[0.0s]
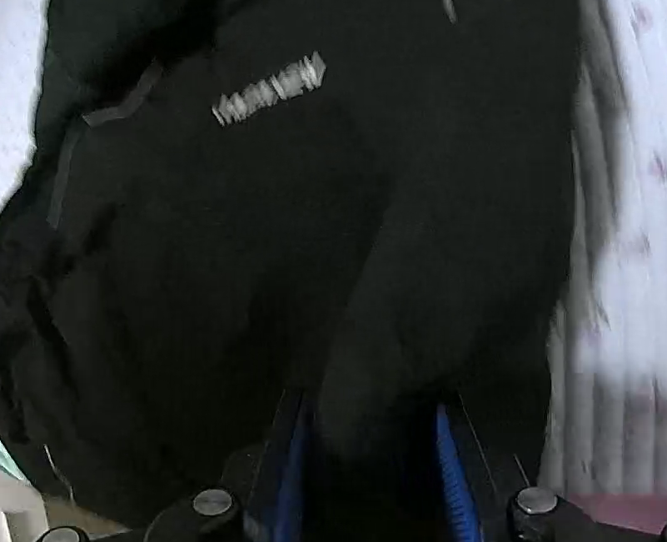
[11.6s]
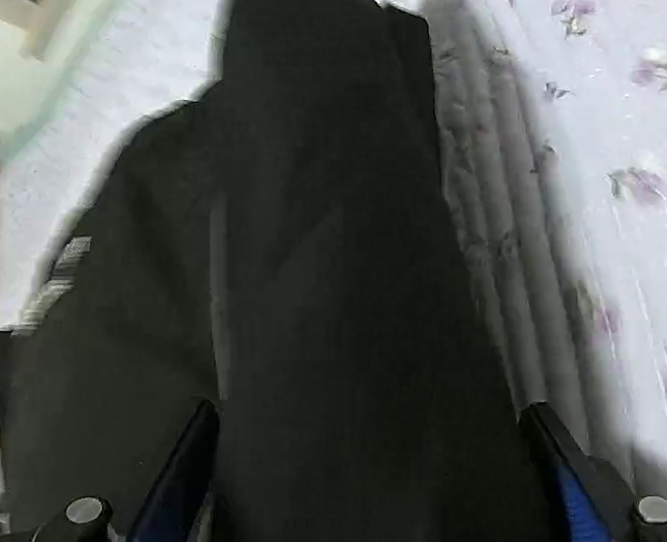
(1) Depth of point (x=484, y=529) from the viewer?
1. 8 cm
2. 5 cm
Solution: 1
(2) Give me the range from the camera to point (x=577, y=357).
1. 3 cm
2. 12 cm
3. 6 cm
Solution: 2
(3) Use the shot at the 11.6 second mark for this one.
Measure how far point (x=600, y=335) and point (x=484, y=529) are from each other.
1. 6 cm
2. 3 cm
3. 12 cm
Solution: 1
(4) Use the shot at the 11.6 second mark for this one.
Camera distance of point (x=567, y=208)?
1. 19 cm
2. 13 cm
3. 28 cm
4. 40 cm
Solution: 2
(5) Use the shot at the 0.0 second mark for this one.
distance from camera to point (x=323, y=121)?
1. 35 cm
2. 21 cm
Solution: 2
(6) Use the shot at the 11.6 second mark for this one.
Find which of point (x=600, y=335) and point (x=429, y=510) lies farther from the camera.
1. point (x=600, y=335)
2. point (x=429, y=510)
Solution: 1
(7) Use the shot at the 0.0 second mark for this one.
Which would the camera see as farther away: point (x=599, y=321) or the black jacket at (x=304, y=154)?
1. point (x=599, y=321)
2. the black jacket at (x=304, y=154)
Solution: 2
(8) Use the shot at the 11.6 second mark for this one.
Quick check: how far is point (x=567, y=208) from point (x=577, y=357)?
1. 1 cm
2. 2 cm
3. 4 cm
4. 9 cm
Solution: 3
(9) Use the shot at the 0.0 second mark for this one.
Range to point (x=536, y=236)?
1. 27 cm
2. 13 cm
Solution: 2
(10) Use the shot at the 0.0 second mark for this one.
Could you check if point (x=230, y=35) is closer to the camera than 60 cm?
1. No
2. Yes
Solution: 2
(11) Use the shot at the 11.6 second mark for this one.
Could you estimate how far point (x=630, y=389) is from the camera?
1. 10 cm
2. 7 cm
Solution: 1
